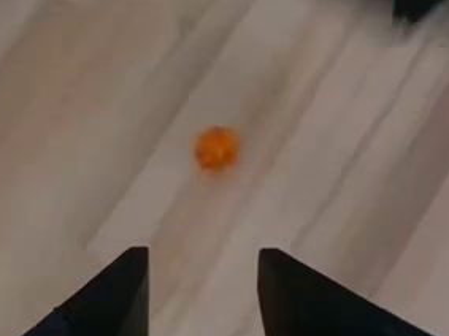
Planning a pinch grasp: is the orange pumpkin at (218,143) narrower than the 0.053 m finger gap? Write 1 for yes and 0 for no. 1
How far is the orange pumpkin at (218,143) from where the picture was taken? About 265 mm.
